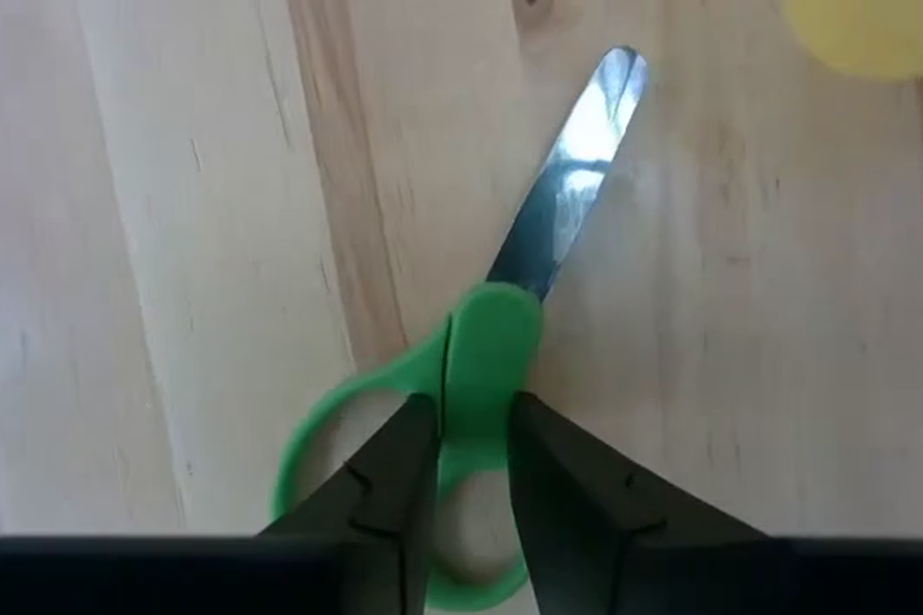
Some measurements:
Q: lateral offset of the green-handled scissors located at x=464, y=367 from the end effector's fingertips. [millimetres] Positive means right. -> -2
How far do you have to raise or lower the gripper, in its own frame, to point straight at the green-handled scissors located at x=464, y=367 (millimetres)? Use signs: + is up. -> 12
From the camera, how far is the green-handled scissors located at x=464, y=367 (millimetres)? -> 102
